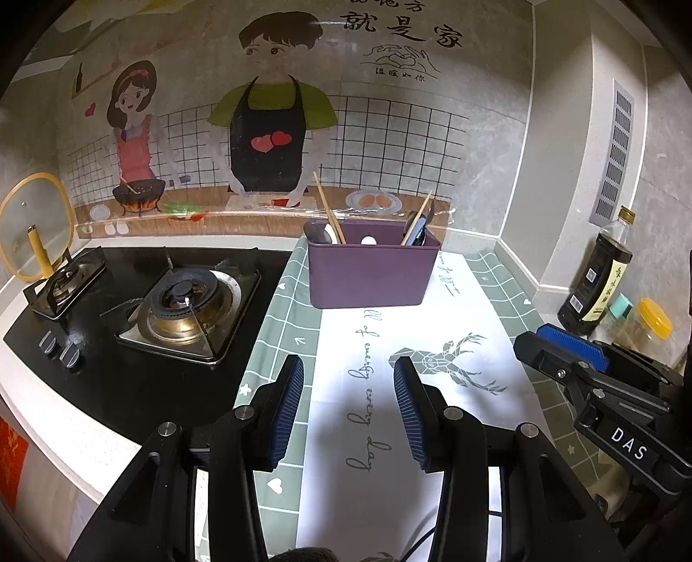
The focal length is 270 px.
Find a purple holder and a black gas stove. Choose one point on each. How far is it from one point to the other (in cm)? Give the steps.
Purple holder: at (351, 274), depth ~ 36.5 cm
Black gas stove: at (142, 336), depth ~ 29.7 cm
Gap across the image ~ 31.4 cm
Depth gap = 36.5 - 29.7 = 6.8 cm
Straight-line distance = sqrt(gap across the image**2 + depth gap**2) = sqrt(31.4**2 + 6.8**2) = 32.1 cm
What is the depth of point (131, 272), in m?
0.43
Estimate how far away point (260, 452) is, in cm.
6.4
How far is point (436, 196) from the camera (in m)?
0.52
